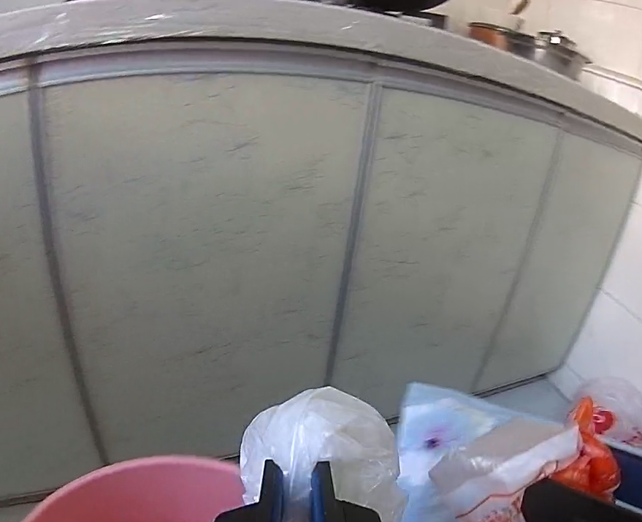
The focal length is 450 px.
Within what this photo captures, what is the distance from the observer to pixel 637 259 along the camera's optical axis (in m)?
0.91

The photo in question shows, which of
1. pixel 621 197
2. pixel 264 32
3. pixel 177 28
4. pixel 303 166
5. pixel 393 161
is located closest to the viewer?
pixel 177 28

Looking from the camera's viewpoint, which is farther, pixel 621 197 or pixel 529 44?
pixel 621 197

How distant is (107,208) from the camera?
1.547 feet

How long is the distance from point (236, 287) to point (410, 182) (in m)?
0.28

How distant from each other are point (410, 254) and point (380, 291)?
0.248 feet

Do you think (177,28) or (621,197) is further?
(621,197)

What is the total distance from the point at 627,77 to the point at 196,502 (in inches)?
43.36

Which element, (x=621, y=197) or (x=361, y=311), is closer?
(x=361, y=311)

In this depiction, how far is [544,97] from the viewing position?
2.143 ft

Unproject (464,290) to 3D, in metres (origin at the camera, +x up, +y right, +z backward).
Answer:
(-0.046, 0.261, -0.791)

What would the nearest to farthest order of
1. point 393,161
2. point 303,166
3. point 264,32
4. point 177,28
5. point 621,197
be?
point 177,28 → point 264,32 → point 303,166 → point 393,161 → point 621,197

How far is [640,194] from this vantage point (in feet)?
2.92

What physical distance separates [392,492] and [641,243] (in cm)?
109.1

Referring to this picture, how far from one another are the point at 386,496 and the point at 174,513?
0.726 ft

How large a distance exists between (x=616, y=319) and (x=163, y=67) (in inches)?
43.85

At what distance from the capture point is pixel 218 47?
444mm

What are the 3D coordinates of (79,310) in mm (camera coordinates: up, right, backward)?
(-50, -302, -506)

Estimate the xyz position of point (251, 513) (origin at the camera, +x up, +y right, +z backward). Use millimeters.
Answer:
(-54, -15, -86)

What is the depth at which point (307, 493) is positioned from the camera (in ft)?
0.35

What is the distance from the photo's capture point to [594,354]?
1040 millimetres

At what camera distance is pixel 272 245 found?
58.8 centimetres

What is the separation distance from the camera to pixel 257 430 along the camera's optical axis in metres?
0.12
